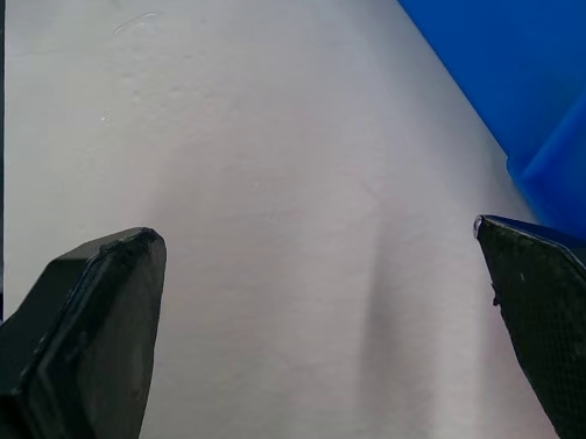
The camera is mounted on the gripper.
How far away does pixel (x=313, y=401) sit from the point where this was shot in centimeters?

13.7

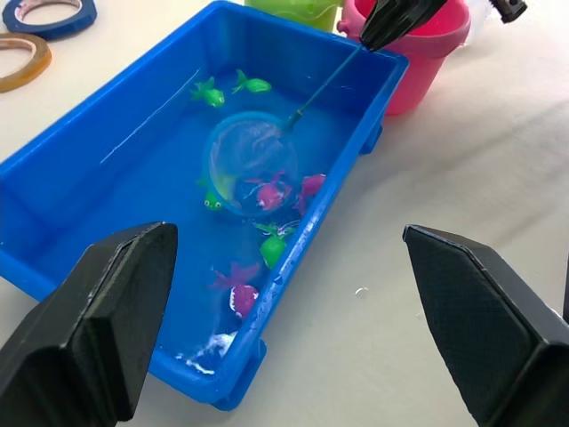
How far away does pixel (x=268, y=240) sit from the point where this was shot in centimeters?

22.7

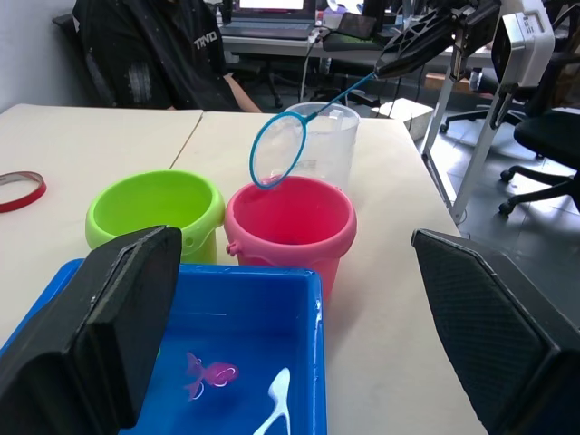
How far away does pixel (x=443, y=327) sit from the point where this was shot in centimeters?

8.1

